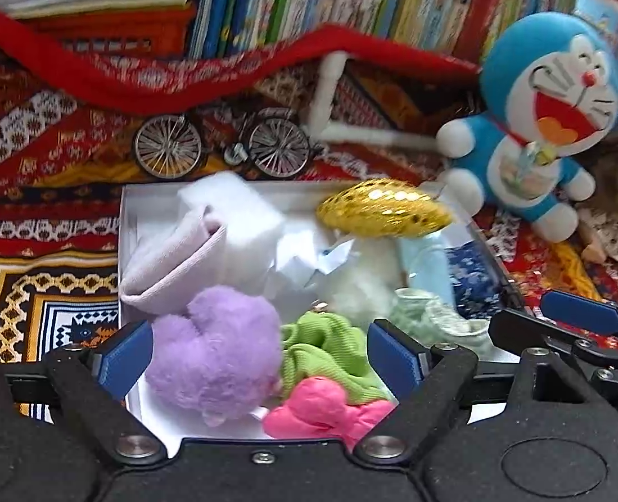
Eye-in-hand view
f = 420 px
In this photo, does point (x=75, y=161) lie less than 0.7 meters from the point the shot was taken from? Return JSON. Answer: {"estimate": true}
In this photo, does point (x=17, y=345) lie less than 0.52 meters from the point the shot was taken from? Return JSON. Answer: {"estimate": true}
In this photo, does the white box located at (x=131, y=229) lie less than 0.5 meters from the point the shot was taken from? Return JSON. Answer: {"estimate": true}
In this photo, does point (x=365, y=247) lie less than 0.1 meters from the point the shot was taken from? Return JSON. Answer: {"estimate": false}
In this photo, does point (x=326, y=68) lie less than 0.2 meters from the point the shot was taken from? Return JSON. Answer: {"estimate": false}
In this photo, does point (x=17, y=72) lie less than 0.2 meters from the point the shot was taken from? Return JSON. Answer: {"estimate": false}
